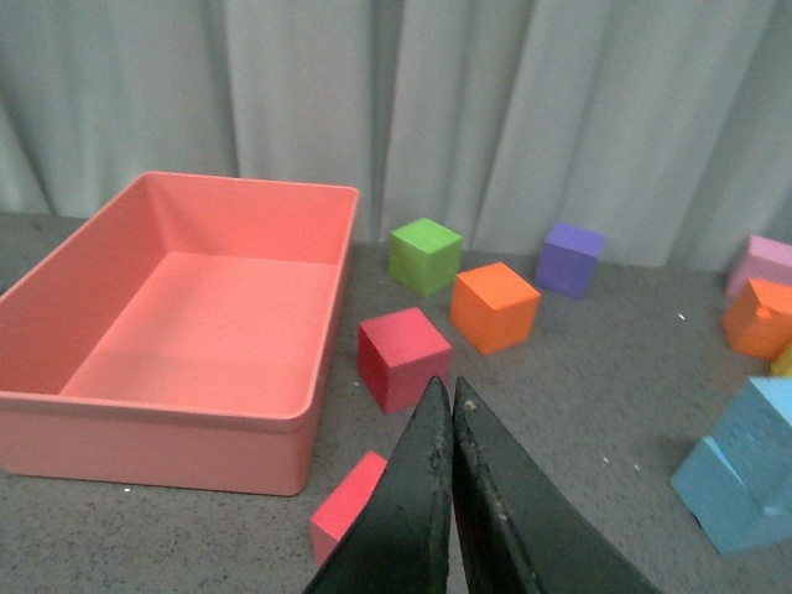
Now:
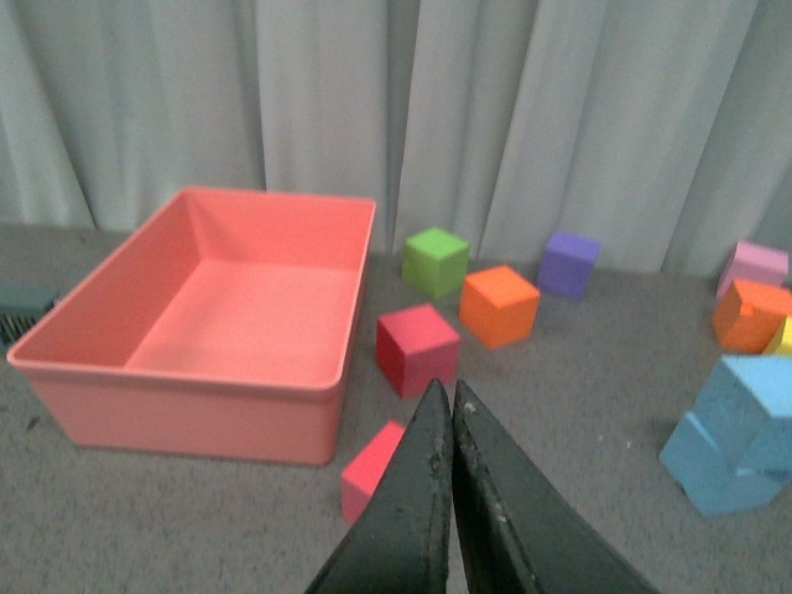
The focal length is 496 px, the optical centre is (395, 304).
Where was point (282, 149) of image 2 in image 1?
[256, 129]
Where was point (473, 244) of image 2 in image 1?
[466, 234]
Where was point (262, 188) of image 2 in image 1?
[235, 173]
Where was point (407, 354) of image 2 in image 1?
[391, 366]
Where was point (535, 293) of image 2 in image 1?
[533, 294]
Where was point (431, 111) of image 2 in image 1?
[421, 89]
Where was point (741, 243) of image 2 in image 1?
[756, 237]
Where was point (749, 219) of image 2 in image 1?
[764, 211]
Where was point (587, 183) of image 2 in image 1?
[590, 170]
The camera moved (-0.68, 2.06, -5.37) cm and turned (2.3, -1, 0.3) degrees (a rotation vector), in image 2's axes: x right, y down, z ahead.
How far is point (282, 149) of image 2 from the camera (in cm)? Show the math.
In image 1: (256, 129)
Lens distortion: small
With the camera's turn undone = (256, 129) rotated by (-2.3, 1, -0.3) degrees = (266, 153)
Disparity in x = 266 − 282 = -16 px
Pixels from centre = 266 − 395 = -129 px
Depth = (focal length × move right − pixels from centre × move ahead) / disparity = (496 × (-0.68) − (-129) × (-5.37)) / (-16) = (-337.28 − 692.73) / (-16) = -1030.01 / (-16) = 64.4 cm
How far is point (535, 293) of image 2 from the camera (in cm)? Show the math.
In image 1: (533, 294)
Lens distortion: small
With the camera's turn undone = (533, 294) rotated by (-2.3, 1, -0.3) degrees = (542, 313)
Disparity in y = 313 − 293 = 20 px
Pixels from centre = 313 − 304 = 9 px
Depth = (focal length × move down − pixels from centre × move ahead) / disparity = (496 × 2.06 − 9 × (-5.37)) / 20 = (1021.76 − (-48.33)) / 20 = 1070.09 / 20 = 53.5 cm
